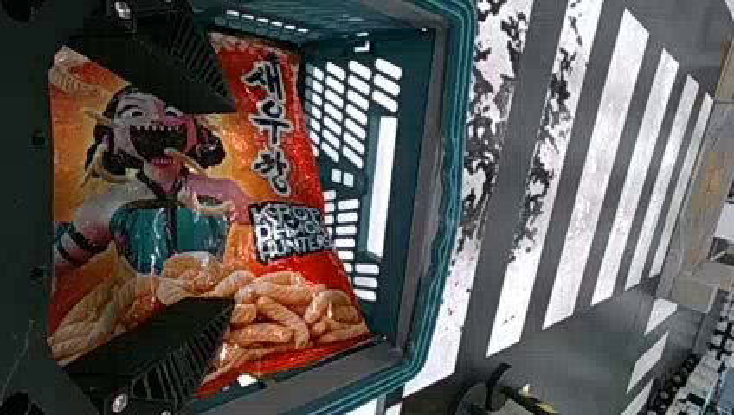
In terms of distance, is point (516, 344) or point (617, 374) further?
point (617, 374)

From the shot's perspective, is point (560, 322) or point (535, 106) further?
point (560, 322)

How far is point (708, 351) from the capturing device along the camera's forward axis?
10.696 m

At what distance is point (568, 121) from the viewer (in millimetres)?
2241

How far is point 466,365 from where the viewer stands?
2181 millimetres

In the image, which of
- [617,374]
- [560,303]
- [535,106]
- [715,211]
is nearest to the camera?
[535,106]

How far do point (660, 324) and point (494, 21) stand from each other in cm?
656.5

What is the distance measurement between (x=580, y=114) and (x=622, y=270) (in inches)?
89.73

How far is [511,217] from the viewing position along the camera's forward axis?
2085mm

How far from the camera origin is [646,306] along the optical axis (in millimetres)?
4916

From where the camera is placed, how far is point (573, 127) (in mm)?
2301

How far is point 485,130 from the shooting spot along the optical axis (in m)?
1.736

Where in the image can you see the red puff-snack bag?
[173, 260]

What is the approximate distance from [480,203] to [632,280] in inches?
134.97

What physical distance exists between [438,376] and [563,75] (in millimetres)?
1788

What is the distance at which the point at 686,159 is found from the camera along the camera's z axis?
170.97 inches

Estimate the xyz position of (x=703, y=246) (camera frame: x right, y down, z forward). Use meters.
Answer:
(5.181, 0.628, 5.729)

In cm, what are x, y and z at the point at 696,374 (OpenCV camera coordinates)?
(769.0, 394.7, 870.2)
